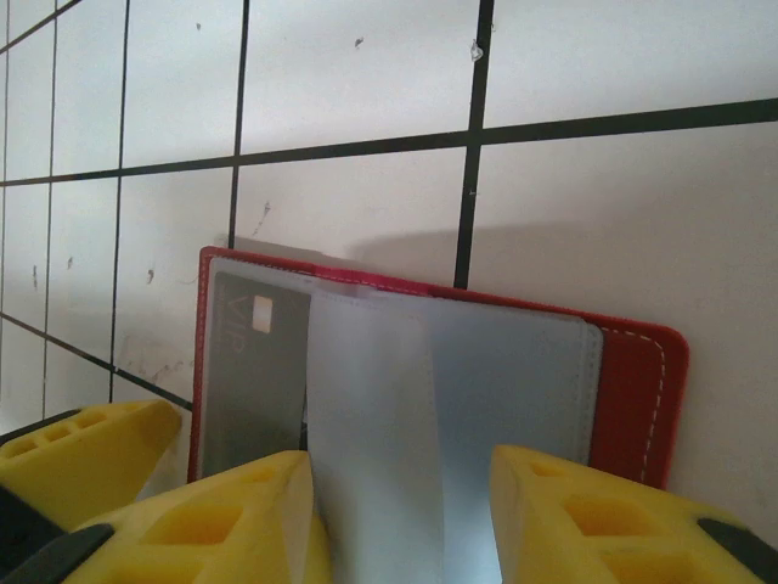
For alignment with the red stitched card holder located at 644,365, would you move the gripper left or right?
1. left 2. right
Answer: 2. right
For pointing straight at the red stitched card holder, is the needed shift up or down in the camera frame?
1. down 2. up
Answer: 2. up
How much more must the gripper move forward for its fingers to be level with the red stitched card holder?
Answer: 10 millimeters
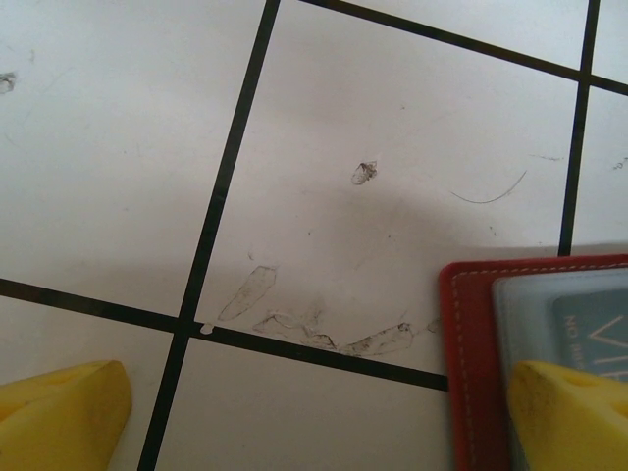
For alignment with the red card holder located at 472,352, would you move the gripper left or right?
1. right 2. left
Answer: 1. right
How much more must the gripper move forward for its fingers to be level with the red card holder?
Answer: 10 millimeters
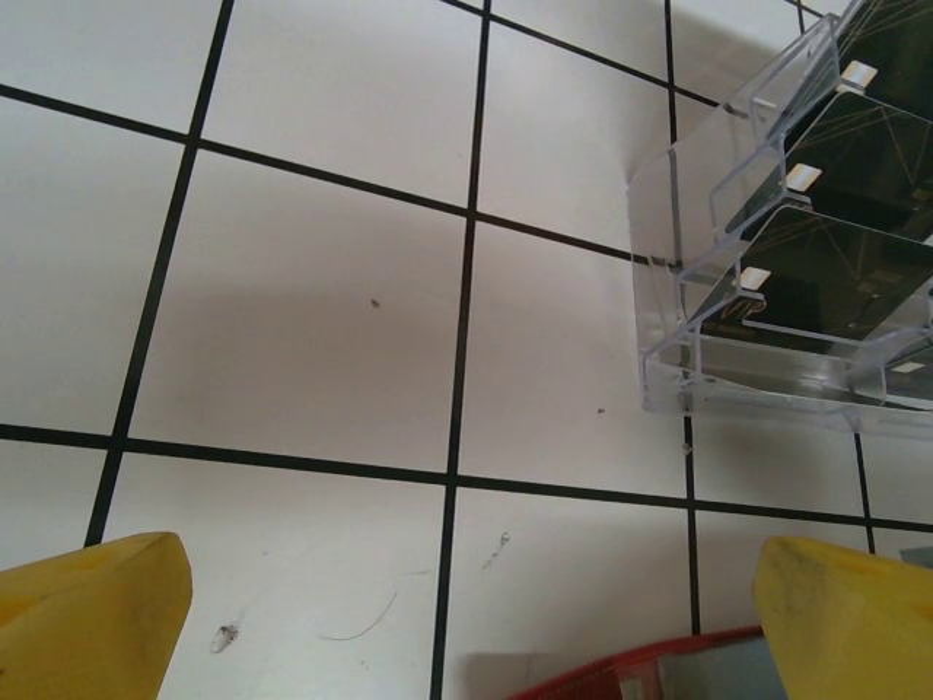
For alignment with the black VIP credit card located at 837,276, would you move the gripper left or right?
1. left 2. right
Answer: 2. right
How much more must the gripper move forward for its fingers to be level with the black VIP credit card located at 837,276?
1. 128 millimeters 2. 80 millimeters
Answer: 1. 128 millimeters
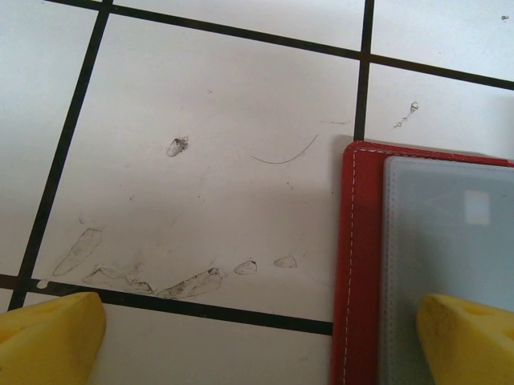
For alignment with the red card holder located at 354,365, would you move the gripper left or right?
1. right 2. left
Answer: 1. right
